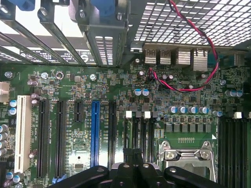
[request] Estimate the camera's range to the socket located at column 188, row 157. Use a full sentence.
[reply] The distance between the camera and the socket located at column 188, row 157 comes out to 0.193 m.
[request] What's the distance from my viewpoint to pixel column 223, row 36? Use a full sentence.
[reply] The estimated depth of pixel column 223, row 36 from the camera is 0.143 m.
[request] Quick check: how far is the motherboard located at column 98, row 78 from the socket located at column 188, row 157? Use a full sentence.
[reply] A straight line from the motherboard located at column 98, row 78 to the socket located at column 188, row 157 would be 0.150 m long.
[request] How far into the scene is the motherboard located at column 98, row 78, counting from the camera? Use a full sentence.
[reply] In this image, the depth of the motherboard located at column 98, row 78 is roughly 0.194 m.
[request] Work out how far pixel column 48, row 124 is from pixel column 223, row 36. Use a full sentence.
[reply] Pixel column 48, row 124 and pixel column 223, row 36 sit about 0.212 m from each other.
